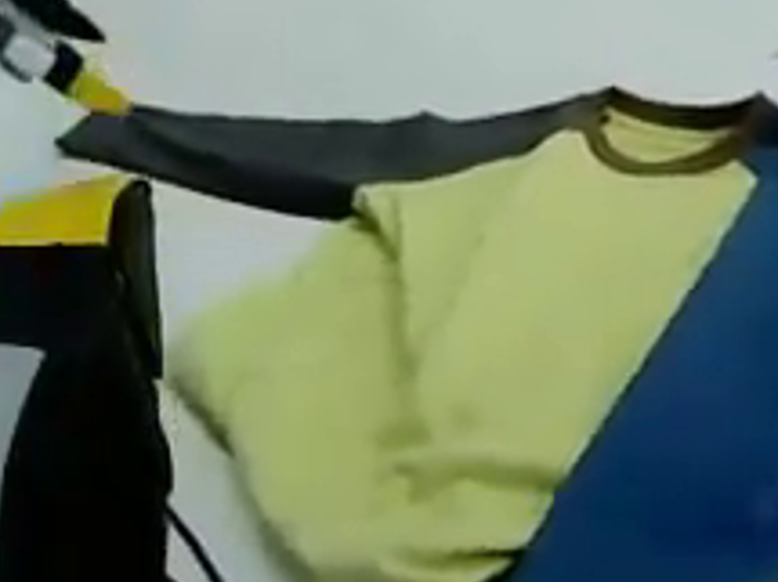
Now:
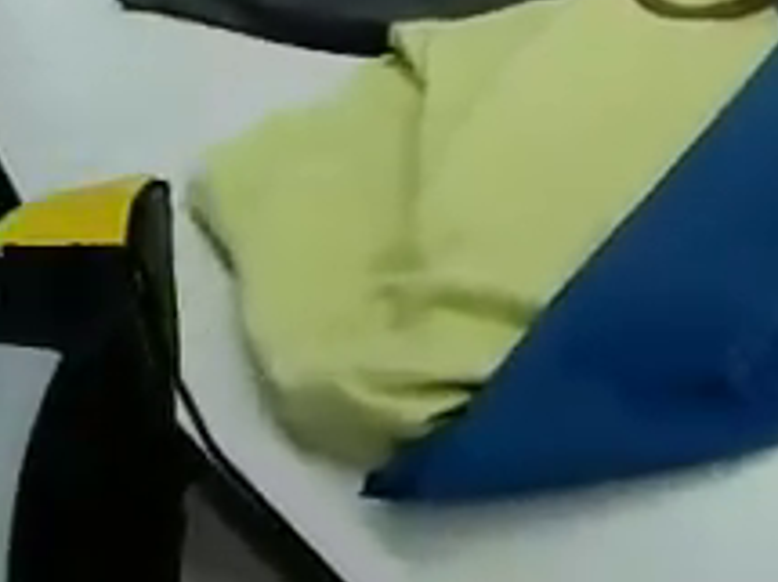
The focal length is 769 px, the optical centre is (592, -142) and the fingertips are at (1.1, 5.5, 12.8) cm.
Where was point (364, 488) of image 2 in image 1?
out of view
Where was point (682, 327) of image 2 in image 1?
[703, 476]
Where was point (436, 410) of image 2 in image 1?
[478, 579]
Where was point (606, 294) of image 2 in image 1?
[624, 453]
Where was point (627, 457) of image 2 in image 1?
out of view
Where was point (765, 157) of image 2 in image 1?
[753, 308]
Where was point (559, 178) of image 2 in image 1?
[555, 344]
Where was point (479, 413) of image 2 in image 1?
[522, 578]
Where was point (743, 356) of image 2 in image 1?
[768, 498]
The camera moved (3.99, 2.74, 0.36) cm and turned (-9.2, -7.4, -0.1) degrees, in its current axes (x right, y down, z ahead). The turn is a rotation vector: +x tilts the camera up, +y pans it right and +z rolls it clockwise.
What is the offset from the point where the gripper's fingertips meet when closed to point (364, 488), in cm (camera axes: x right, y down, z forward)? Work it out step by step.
Match in image 1: out of view, so can't triangulate
Depth by eye ≈ 18.5 cm
Right of the camera ≈ -7.7 cm
Down from the camera ≈ 21.3 cm
From the fingertips = (right, down, depth) - fingertips = (-7.7, 21.3, 18.5) - (1.1, 5.5, 12.8) = (-8.8, 15.8, 5.7) cm
Would the fingertips close on that exact spot? no
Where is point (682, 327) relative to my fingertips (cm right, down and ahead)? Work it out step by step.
Match in image 1: (703, 476)
Lens distortion: too large to triangulate
Depth by eye ≈ 24.3 cm
Right of the camera ≈ 3.3 cm
Down from the camera ≈ 17.3 cm
From the fingertips = (right, down, depth) - fingertips = (3.3, 17.3, 24.3) - (1.1, 5.5, 12.8) = (2.2, 11.8, 11.5) cm
Would the fingertips close on that exact spot? no
